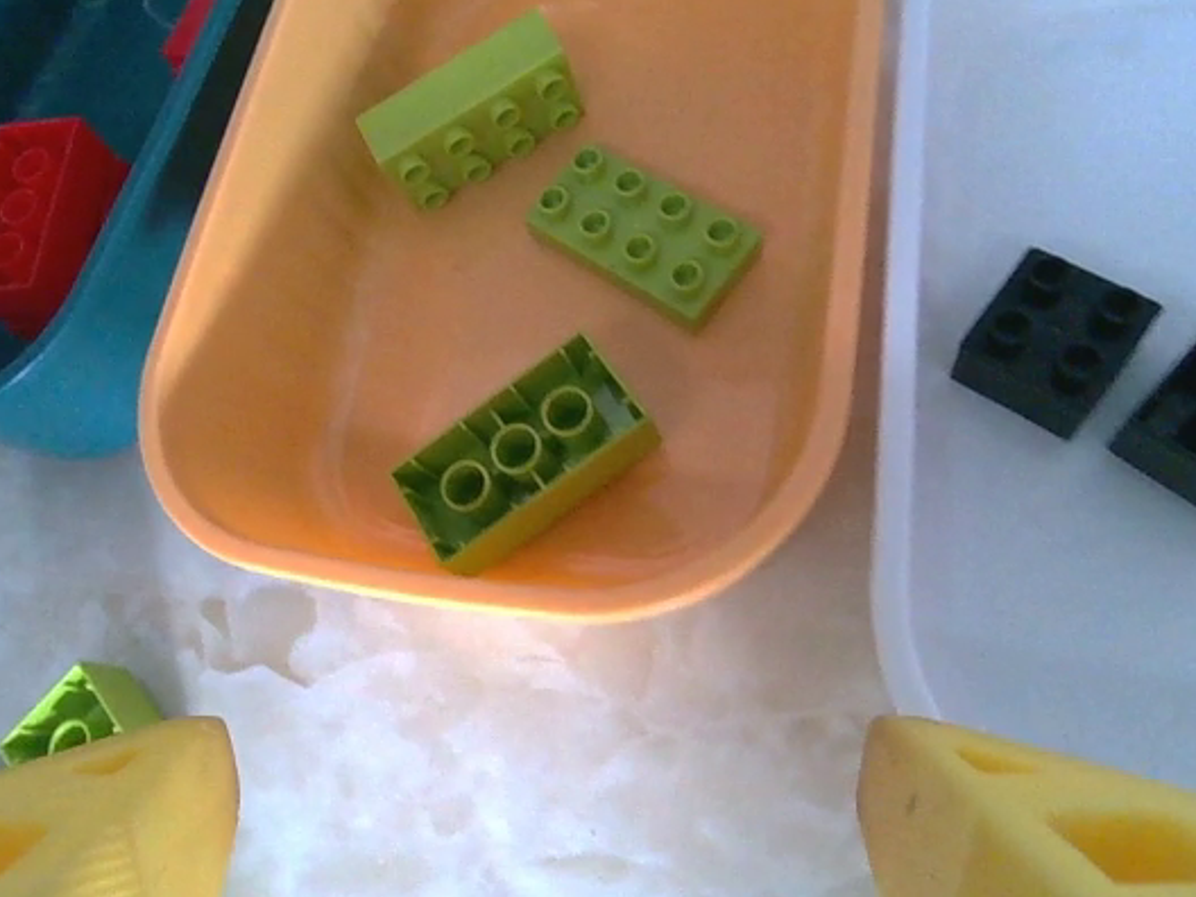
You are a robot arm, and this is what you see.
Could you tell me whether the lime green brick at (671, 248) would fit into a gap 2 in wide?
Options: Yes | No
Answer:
Yes
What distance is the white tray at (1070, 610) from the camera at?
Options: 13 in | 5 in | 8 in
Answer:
8 in
